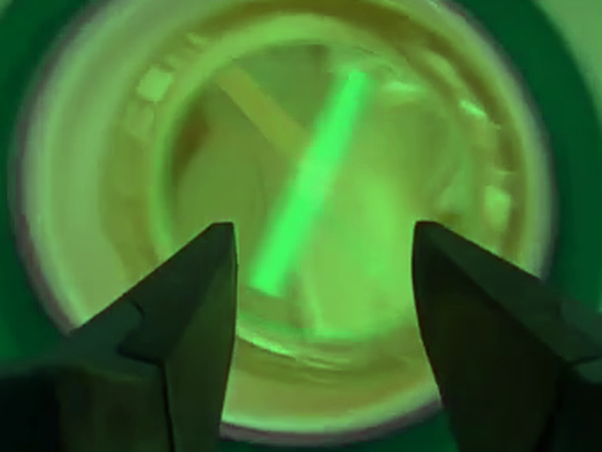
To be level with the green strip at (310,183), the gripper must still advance 9.9 cm.
